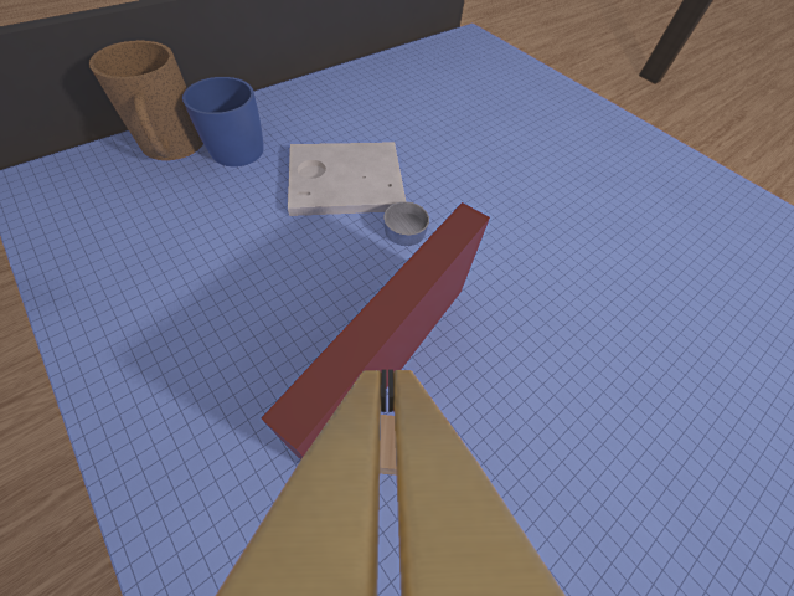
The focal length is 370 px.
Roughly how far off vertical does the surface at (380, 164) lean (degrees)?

Approximately 90 degrees.

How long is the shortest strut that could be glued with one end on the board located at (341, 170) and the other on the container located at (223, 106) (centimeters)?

Approximately 3 cm.

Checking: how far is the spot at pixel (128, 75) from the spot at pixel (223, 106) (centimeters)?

Approximately 11 cm.

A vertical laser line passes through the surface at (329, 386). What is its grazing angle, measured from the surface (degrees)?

Approximately 90 degrees.

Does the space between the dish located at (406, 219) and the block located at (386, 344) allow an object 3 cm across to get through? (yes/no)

Yes.

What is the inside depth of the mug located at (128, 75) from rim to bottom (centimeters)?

Approximately 10 cm.

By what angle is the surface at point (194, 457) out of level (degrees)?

Approximately 0 degrees.

